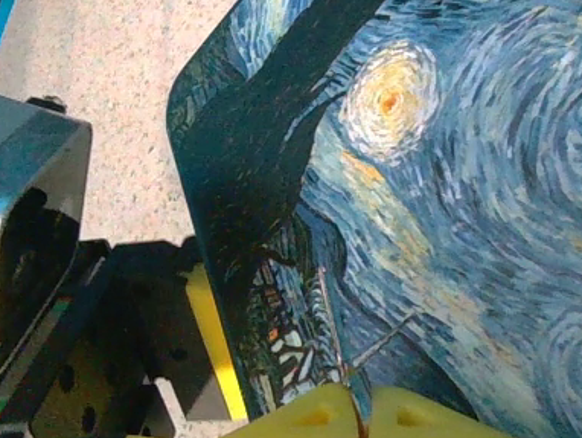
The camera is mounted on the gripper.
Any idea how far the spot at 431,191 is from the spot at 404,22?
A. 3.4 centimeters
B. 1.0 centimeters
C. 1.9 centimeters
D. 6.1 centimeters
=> A
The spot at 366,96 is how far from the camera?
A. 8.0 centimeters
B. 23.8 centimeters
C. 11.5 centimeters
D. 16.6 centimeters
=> C
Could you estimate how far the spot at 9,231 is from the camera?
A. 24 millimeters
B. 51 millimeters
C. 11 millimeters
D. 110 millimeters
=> D
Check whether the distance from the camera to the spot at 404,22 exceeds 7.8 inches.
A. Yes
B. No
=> B
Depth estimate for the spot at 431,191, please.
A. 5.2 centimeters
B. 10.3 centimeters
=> B
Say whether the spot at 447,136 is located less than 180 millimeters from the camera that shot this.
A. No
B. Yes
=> B
